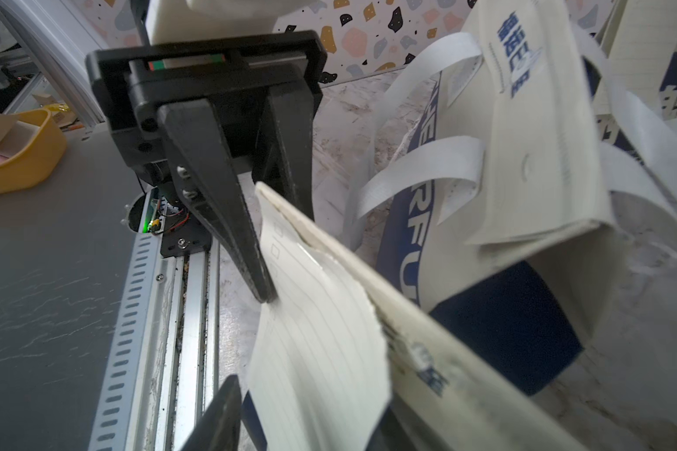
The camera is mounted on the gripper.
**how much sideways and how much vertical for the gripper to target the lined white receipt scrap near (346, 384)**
1.3 cm right; 1.5 cm up.

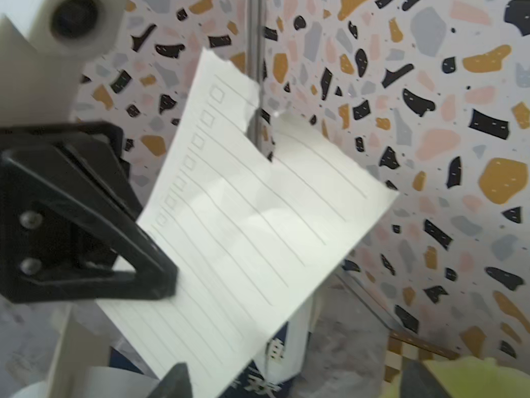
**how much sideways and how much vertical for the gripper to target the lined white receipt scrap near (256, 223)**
1.7 cm left; 1.8 cm up.

